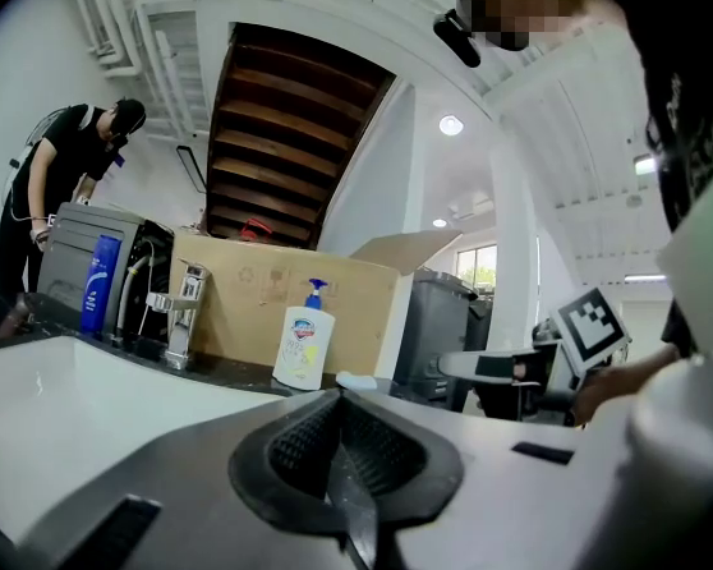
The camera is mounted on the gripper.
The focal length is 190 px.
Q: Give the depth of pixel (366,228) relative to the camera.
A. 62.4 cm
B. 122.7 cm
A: B
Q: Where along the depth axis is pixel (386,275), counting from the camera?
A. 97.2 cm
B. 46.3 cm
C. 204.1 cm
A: B
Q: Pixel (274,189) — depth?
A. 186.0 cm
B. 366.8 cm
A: A
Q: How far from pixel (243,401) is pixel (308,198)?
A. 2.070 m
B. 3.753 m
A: A
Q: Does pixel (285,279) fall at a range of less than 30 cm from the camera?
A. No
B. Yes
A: A
